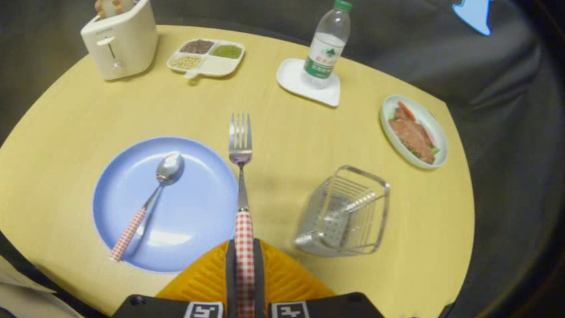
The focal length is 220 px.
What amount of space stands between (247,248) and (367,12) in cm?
66.0

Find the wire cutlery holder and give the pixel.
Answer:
[345,211]

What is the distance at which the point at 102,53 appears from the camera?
0.28 metres

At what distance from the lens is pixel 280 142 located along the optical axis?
1.185 feet

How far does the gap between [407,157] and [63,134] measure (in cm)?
67.9

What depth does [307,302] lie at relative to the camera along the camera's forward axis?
0.07 m

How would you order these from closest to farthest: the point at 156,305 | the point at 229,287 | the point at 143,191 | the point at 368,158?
the point at 156,305 → the point at 229,287 → the point at 143,191 → the point at 368,158

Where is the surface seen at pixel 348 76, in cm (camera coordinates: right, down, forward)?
(17.0, -23.2, 50.1)

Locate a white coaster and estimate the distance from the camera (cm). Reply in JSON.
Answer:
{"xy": [300, 88], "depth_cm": 43.4}

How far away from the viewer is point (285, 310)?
64mm

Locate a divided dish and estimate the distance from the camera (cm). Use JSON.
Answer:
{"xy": [206, 57], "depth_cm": 42.2}

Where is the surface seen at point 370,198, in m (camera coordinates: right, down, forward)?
(0.131, 0.066, 0.305)

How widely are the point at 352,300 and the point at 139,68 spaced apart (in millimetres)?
527

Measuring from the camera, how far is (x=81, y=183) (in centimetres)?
24.2

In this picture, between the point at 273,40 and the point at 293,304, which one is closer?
the point at 293,304

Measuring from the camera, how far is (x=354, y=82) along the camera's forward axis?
1.612 ft

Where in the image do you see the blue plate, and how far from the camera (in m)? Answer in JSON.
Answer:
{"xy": [188, 215], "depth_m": 0.263}

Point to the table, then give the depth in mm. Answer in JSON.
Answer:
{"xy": [80, 120], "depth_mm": 295}

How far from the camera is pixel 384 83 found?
528mm

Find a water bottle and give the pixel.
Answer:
[328,45]

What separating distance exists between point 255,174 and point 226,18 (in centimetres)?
58.5

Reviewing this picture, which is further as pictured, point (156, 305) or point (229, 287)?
point (229, 287)

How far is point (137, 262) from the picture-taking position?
19.8cm
